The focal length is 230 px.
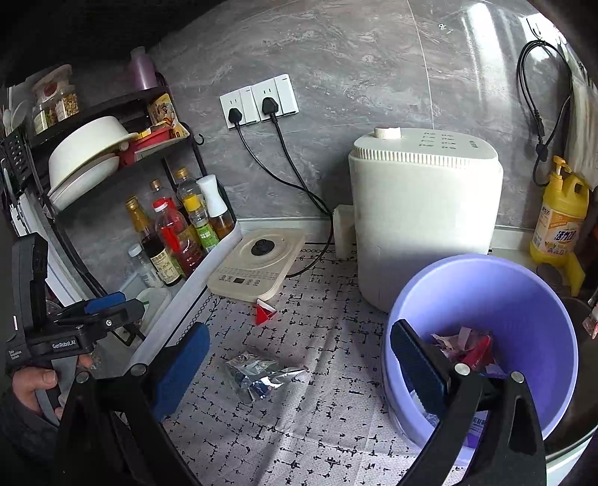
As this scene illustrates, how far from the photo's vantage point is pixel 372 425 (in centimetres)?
21.7

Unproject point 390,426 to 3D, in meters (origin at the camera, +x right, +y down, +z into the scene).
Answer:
(0.112, 0.208, 0.208)

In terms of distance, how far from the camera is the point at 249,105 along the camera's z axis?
0.40m

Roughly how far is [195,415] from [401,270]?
1.197 feet

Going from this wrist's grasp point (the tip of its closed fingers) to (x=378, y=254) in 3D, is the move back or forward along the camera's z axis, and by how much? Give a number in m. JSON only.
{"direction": "forward", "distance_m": 0.152}

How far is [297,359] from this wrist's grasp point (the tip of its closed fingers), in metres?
0.23

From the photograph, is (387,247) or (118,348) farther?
(118,348)

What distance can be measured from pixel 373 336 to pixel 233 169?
488 millimetres

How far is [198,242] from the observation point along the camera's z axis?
1.783ft

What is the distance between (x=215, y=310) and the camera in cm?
44.2

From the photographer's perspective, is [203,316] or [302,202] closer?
[203,316]

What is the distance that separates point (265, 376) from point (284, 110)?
1.522 ft

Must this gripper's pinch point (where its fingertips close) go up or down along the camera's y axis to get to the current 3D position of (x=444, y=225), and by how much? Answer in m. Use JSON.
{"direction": "up", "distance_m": 0.069}

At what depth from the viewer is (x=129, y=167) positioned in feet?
1.11

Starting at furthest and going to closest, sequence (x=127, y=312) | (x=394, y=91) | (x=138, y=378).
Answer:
(x=394, y=91) → (x=127, y=312) → (x=138, y=378)

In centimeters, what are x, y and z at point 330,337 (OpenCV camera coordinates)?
(4.9, 12.5, 33.7)

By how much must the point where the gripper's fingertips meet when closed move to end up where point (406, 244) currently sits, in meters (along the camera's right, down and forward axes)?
(0.124, -0.051, 0.117)

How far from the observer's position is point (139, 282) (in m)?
0.53

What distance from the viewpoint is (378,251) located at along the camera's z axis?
0.28 m

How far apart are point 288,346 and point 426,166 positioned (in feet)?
1.02

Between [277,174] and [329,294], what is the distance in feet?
0.96

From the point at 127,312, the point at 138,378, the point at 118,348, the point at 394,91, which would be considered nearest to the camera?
the point at 138,378

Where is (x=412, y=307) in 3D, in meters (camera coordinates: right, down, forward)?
(0.098, 0.044, 0.178)

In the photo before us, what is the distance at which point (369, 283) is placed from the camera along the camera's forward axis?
0.33m

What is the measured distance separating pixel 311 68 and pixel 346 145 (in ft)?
0.57

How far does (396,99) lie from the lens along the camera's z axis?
31.4 cm

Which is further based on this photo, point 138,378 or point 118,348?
point 118,348
